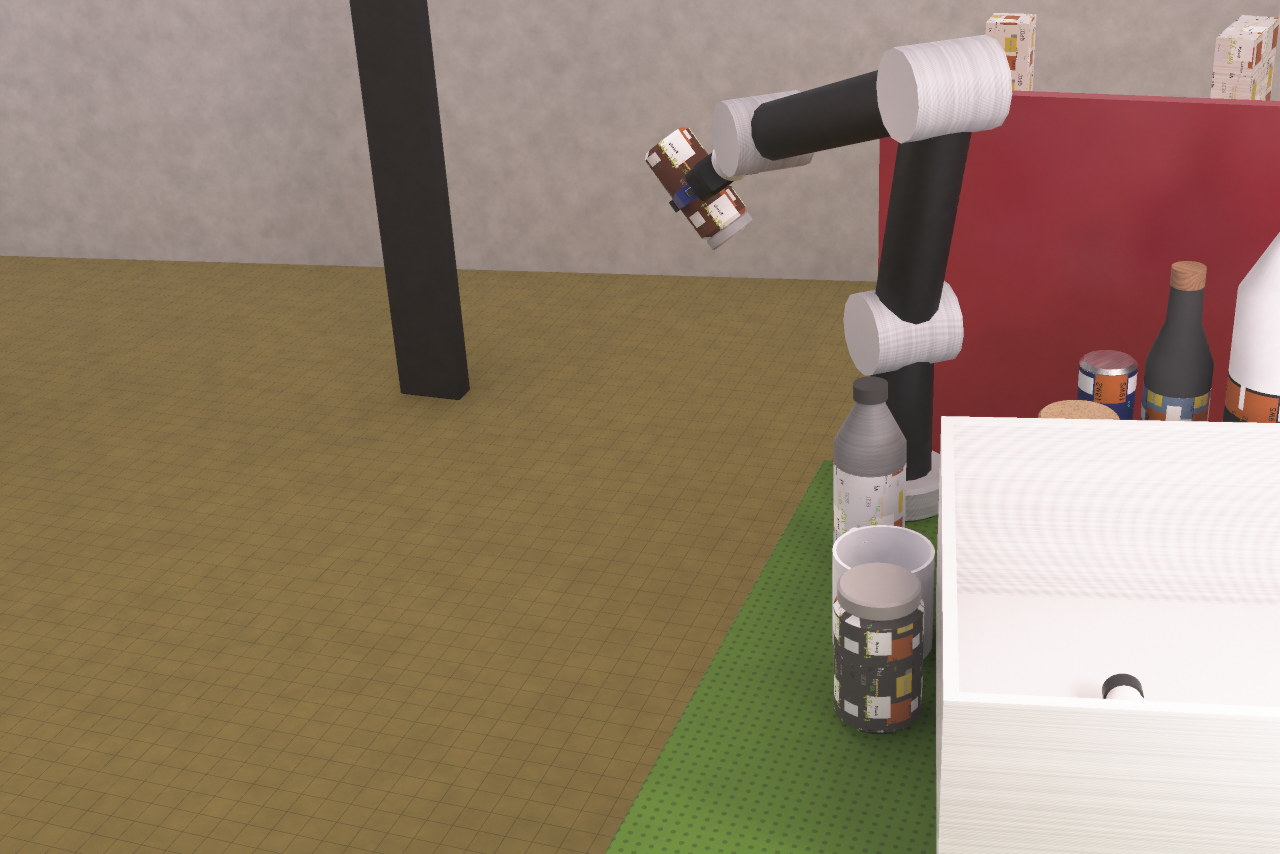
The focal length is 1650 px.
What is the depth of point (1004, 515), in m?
1.40
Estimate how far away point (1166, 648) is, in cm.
134.7
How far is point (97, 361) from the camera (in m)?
4.19
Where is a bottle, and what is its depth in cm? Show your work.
Position in the image: (869, 462)
Edges: (870, 376), (870, 525)
Size in pixels = 525 - 376 = 149 px
Real size: about 13.1 cm
Depth = focal length * real size / size in pixels = 1650 * 13.1 / 149 = 145.1 cm
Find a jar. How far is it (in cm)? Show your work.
Position in the image: (878, 648)
Edges: (879, 563), (879, 733)
Size in pixels = 733 - 563 = 170 px
Real size: about 13.0 cm
Depth = focal length * real size / size in pixels = 1650 * 13.0 / 170 = 126.2 cm
